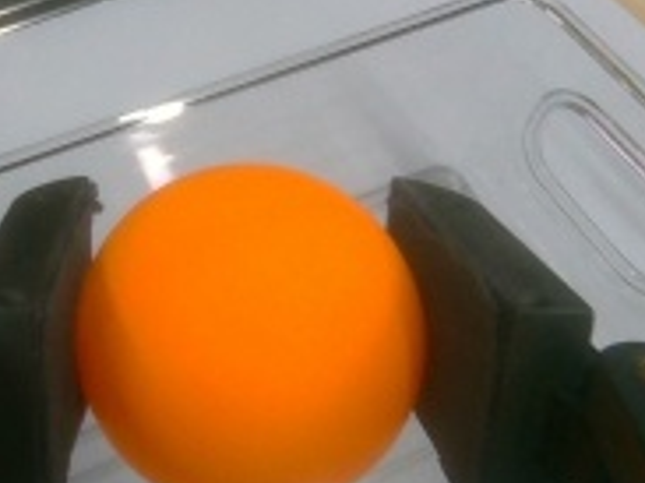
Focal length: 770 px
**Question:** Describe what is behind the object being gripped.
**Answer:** A clear plastic surface with raised edges.

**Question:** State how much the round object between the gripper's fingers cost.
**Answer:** Can't tell from the photo.

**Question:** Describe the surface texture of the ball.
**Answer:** Smooth and plain, with no visible markings.

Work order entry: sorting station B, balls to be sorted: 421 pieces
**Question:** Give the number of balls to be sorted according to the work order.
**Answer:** The work order lists 421 pieces to be sorted.

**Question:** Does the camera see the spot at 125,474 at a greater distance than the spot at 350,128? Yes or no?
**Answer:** No

